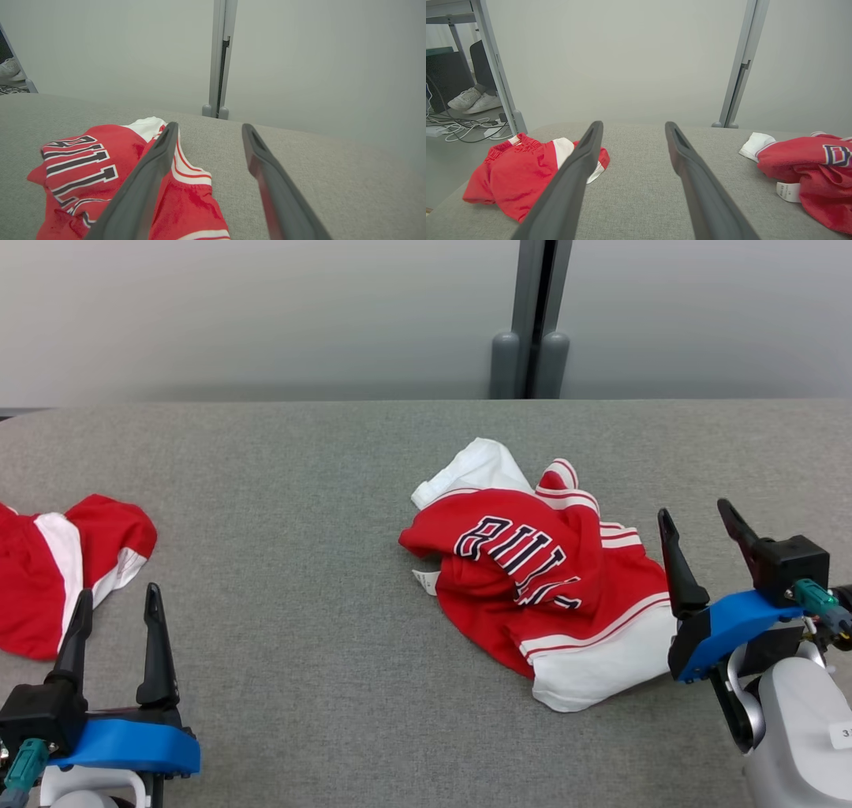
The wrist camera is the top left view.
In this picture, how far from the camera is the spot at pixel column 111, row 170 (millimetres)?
Roughly 144 millimetres.
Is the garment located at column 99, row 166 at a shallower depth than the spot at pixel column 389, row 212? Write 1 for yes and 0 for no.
1
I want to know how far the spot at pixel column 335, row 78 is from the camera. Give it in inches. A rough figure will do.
About 20 inches from the camera.
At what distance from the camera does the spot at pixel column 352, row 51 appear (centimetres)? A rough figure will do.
That's 46 centimetres.
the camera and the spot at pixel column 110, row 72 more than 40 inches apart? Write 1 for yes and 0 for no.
0
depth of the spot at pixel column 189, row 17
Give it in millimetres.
Its depth is about 500 millimetres.
